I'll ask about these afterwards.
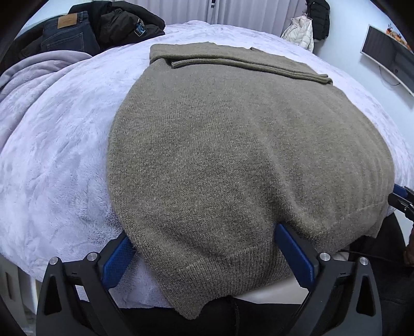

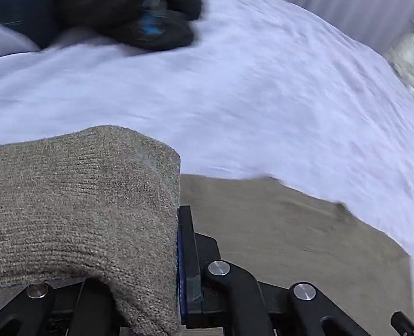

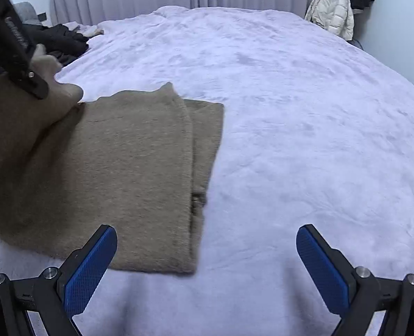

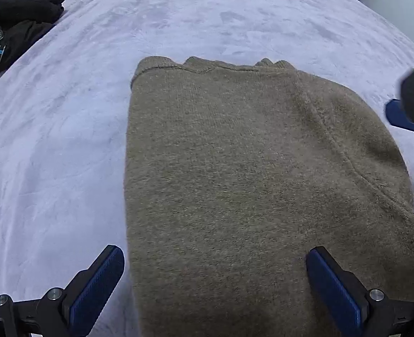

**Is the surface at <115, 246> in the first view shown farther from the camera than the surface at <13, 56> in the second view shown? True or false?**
false

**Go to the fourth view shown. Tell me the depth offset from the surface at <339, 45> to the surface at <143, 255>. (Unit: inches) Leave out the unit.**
-6.1

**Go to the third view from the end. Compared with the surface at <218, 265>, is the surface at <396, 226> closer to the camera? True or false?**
false

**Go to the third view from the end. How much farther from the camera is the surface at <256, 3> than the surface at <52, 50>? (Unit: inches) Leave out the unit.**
21.7

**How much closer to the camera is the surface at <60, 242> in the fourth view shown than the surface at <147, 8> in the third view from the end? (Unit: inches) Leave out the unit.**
10.4

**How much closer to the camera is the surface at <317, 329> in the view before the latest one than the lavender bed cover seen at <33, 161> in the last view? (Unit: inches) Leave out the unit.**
2.8

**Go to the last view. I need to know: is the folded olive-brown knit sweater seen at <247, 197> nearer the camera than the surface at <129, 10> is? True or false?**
true

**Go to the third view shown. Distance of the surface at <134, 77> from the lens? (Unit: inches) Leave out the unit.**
15.1

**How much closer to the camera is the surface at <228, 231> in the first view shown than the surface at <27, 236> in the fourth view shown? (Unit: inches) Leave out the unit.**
1.8

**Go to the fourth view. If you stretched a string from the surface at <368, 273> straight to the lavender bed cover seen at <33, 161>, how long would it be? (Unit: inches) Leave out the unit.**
11.4

